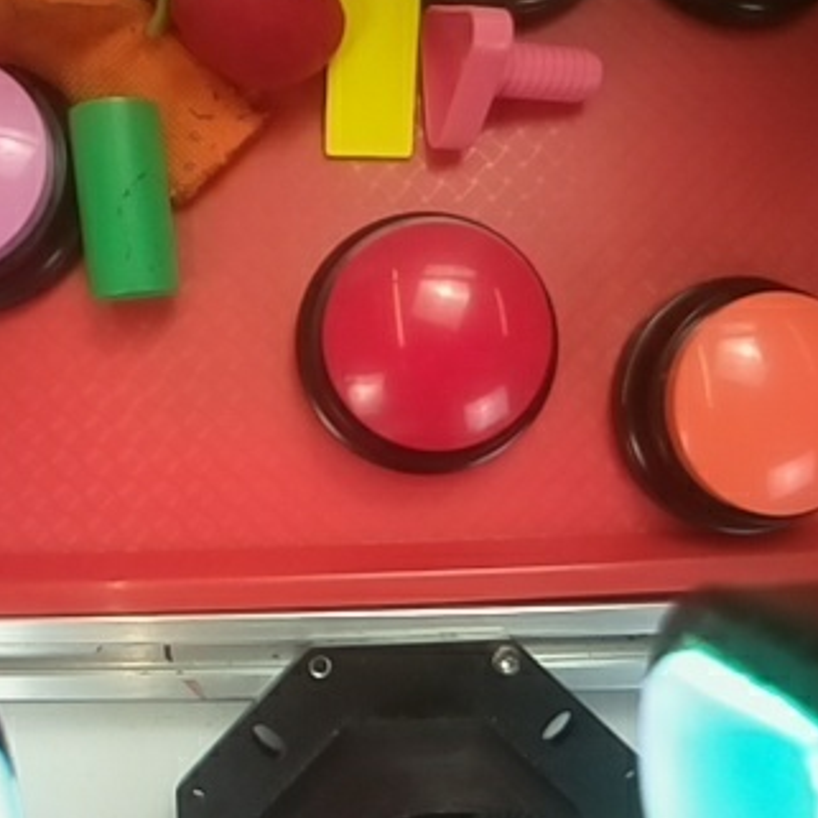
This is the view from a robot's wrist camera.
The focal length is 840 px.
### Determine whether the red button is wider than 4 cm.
Yes

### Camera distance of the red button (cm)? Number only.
25.8

